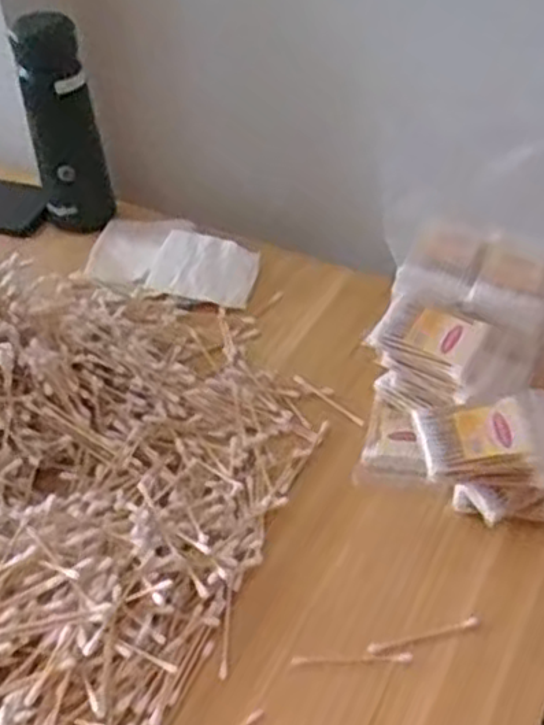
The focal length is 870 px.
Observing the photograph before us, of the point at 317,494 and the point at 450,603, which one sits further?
the point at 317,494

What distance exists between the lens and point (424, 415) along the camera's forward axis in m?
0.540

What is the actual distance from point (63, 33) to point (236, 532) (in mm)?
421

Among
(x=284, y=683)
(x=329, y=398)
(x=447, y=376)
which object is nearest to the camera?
(x=284, y=683)

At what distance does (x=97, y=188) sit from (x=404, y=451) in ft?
1.211

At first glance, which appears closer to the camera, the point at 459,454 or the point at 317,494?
the point at 459,454

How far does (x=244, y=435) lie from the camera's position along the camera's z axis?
61.1cm

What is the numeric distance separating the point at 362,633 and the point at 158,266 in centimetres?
35.4

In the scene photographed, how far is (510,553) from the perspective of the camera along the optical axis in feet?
1.750

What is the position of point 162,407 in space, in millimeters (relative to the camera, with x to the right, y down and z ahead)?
(-76, 32, 617)

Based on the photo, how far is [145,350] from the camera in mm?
639

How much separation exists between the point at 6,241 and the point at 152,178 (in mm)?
160

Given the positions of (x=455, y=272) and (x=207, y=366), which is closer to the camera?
(x=455, y=272)

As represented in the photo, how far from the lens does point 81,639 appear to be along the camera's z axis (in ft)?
1.597

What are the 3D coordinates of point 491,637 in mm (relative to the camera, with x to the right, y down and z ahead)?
(129, 162, 504)

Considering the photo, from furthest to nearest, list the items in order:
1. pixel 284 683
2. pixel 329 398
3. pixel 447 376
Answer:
pixel 329 398, pixel 447 376, pixel 284 683

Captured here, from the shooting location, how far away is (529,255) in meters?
0.589

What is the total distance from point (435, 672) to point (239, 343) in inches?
11.45

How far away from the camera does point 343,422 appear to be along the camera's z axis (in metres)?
0.616

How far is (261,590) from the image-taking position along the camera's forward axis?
53.7 centimetres

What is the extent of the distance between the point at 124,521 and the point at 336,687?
159 mm

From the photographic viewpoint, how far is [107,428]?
0.610 meters

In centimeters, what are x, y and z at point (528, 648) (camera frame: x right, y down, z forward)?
(15.1, 16.9, 50.4)
